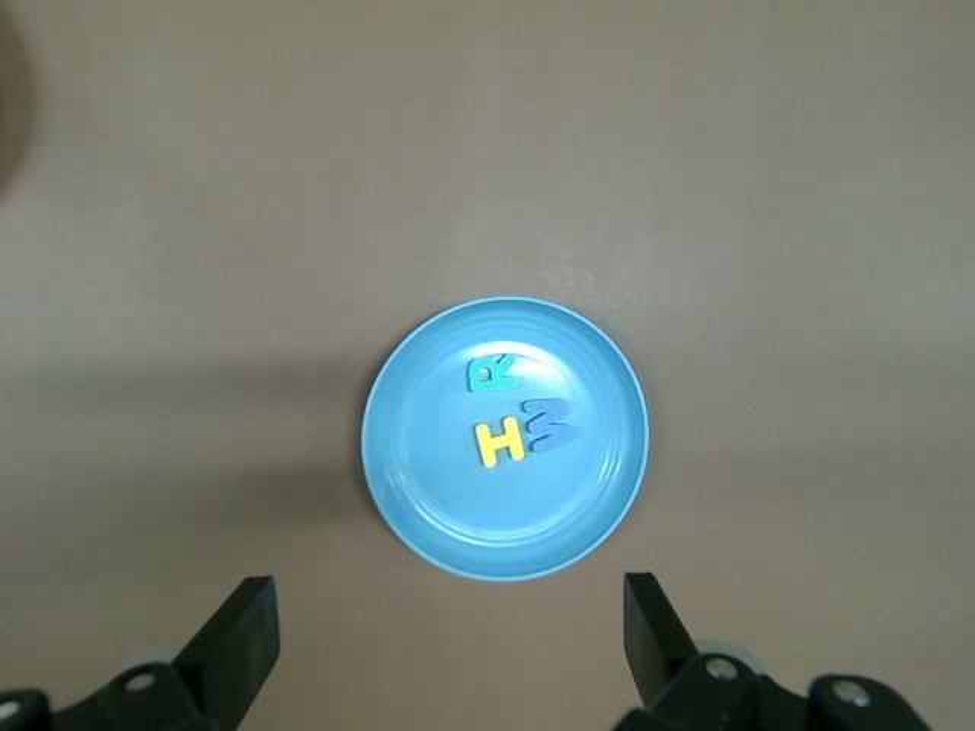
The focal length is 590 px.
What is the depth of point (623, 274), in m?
0.431
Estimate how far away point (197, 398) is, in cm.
40.8
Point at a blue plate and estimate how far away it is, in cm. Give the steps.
Position in the image: (506, 425)
Endpoints: (377, 502), (632, 375)
Size in pixels = √((632 - 377)² + (502 - 375)²) = 285 px
Real size ≈ 19.7 cm
Distance from the camera = focal length · real size / size in pixels = 590 · 19.7 / 285 = 40.8 cm
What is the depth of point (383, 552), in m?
0.427
